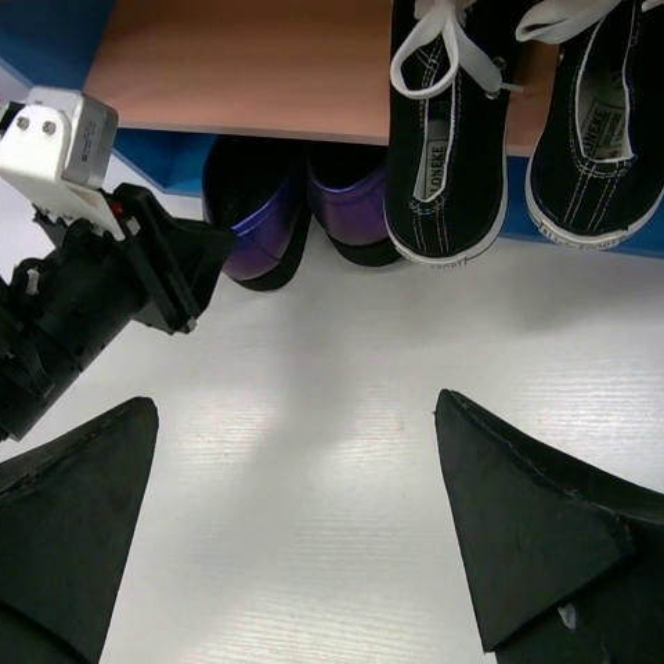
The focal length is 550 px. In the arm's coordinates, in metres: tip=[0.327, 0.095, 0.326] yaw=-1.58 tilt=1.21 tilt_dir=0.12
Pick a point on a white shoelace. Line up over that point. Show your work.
White shoelace: pixel (552, 21)
Going straight down, the gripper lands at: (443, 474)
Gap right in the image: about 0.091 m
Gap up in the image: about 0.167 m
Image right, in the arm's axes = (cos(yaw), sin(yaw)) = (cos(-1.58), sin(-1.58)) = (-0.009, -1.000)
Image up, in the arm's axes = (-sin(yaw), cos(yaw)) = (1.000, -0.009)
Move = gap right * image right + gap up * image up = 0.091 * (-0.009, -1.000) + 0.167 * (1.000, -0.009) = (0.166, -0.093) m
New position = tip + move = (0.327, 0.095) + (0.166, -0.093) = (0.493, 0.002) m
Length of the move = sqrt(0.166^2 + (-0.093)^2) = 0.190 m
Lined up to begin with (within 0.02 m)? 0.190 >= 0.02, so no
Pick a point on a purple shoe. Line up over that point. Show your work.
Purple shoe: pixel (346, 173)
Going straight down, the gripper lands at: (443, 474)
Gap right in the image: about -0.032 m
Gap up in the image: about 0.194 m
Image right, in the arm's axes = (cos(yaw), sin(yaw)) = (cos(-1.58), sin(-1.58)) = (-0.009, -1.000)
Image up, in the arm's axes = (-sin(yaw), cos(yaw)) = (1.000, -0.009)
Move = gap right * image right + gap up * image up = -0.032 * (-0.009, -1.000) + 0.194 * (1.000, -0.009) = (0.194, 0.030) m
New position = tip + move = (0.327, 0.095) + (0.194, 0.030) = (0.521, 0.125) m
Length of the move = sqrt(0.194^2 + 0.030^2) = 0.196 m
Lined up to begin with (within 0.02 m)? 0.196 >= 0.02, so no
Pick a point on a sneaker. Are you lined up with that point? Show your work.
Sneaker: pixel (454, 47)
Going straight down, the gripper lands at: (443, 474)
Gap right in the image: about 0.051 m
Gap up in the image: about 0.167 m
Image right, in the arm's axes = (cos(yaw), sin(yaw)) = (cos(-1.58), sin(-1.58)) = (-0.009, -1.000)
Image up, in the arm's axes = (-sin(yaw), cos(yaw)) = (1.000, -0.009)
Move = gap right * image right + gap up * image up = 0.051 * (-0.009, -1.000) + 0.167 * (1.000, -0.009) = (0.167, -0.053) m
New position = tip + move = (0.327, 0.095) + (0.167, -0.053) = (0.494, 0.042) m
Length of the move = sqrt(0.167^2 + (-0.053)^2) = 0.175 m
Lined up (within 0.02 m)? 0.175 >= 0.02, so no
